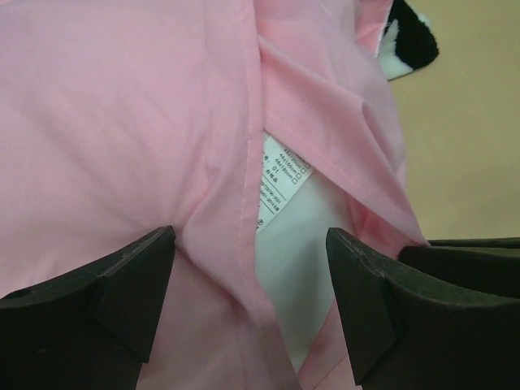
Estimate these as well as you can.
sideways offset the white pillow @ (305,236) vs gripper
Give it in cm. Format: JSON Positive means left. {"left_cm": -2.7}
